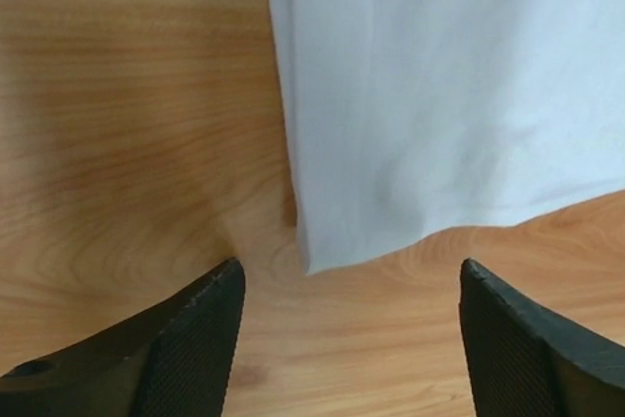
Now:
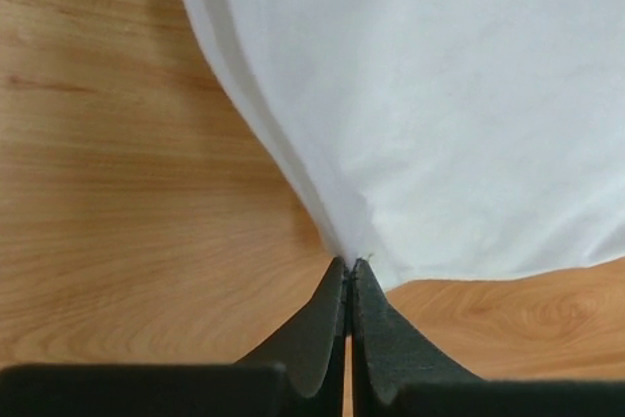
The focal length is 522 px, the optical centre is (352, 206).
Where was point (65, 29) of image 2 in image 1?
out of view
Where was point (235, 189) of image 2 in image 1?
[188, 51]
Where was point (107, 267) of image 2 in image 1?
[15, 166]
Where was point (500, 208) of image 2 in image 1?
[606, 81]
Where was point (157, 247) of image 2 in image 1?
[84, 138]
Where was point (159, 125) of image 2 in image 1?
out of view
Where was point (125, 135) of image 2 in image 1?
out of view
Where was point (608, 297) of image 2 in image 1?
out of view
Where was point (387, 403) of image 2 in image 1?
on the gripper
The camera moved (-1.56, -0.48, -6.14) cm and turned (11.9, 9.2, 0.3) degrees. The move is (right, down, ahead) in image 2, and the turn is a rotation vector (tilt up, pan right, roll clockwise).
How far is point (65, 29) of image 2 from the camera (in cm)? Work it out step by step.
In image 1: out of view, so can't triangulate
Estimated depth ≈ 13.5 cm
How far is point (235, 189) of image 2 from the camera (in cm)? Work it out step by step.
In image 1: (188, 51)
Lens distortion: small
With the camera's turn undone = (188, 51) rotated by (-11.9, -9.2, -0.3) degrees = (98, 159)
Disparity in x = 98 − 235 = -137 px
Pixels from centre = 98 − 352 = -254 px
Depth = (focal length × move right − pixels from centre × move ahead) / disparity = (522 × (-1.56) − (-254) × (-6.14)) / (-137) = (-814.32 − 1559.56) / (-137) = -2373.88 / (-137) = 17.3 cm
